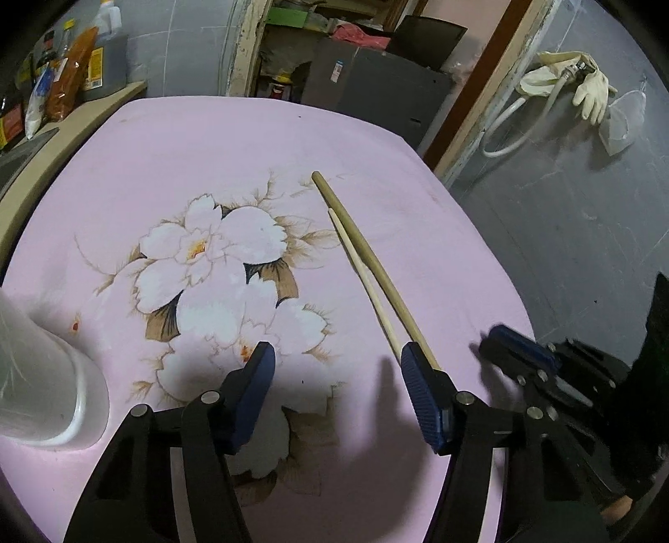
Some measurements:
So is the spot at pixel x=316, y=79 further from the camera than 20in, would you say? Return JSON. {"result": true}
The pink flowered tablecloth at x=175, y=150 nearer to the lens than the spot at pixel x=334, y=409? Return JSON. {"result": false}
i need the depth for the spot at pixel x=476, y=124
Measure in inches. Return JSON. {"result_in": 24.6}
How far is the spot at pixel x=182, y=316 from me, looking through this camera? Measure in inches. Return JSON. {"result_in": 4.6}
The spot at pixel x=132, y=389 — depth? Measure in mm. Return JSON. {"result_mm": 88}
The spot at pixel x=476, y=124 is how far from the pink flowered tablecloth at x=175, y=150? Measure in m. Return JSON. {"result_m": 0.844}
